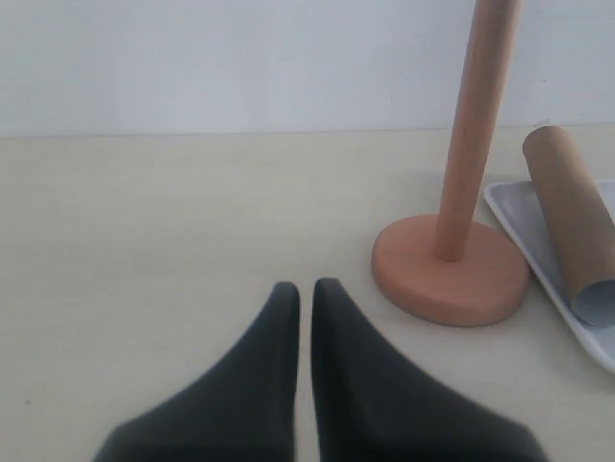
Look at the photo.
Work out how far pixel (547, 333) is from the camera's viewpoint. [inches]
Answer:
13.9
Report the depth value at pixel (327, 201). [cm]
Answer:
51.8
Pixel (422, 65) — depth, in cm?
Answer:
63.0
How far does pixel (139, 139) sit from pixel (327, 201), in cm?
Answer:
30.9
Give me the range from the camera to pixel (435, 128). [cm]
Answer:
68.0
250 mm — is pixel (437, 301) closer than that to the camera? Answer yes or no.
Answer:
No
